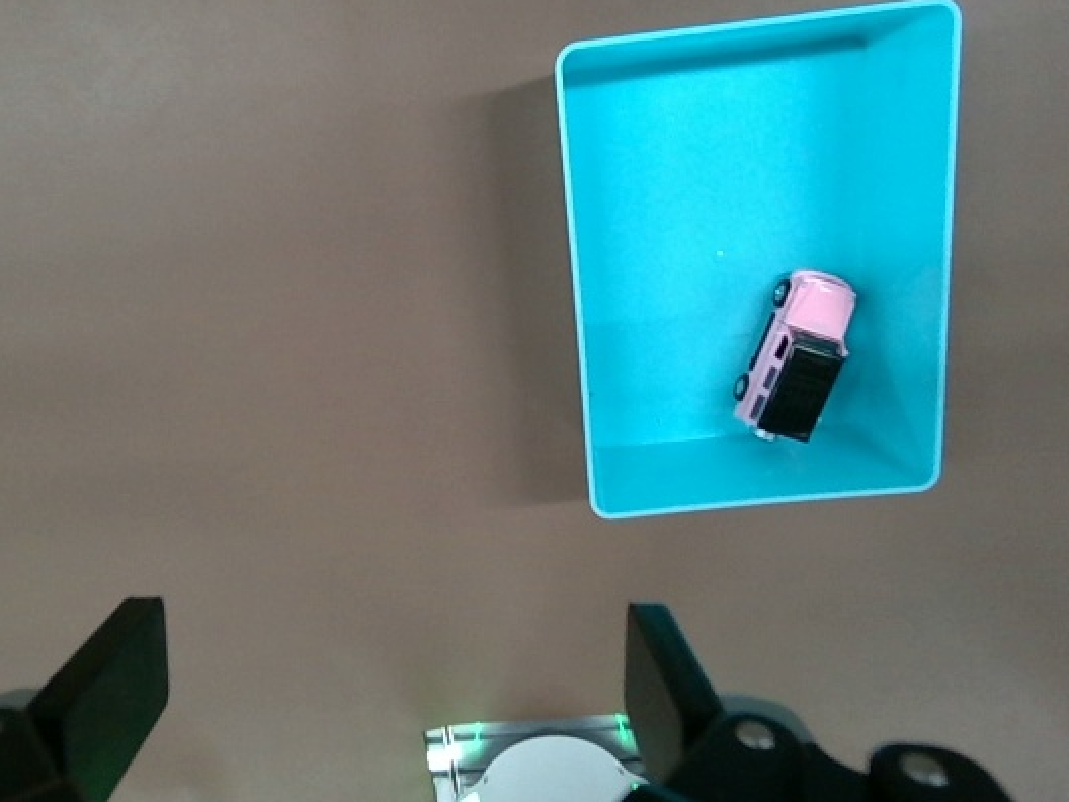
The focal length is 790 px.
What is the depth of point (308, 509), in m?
0.688
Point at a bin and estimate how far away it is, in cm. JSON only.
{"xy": [715, 173], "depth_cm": 60.2}
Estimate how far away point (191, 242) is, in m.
0.637
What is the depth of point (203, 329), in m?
0.654
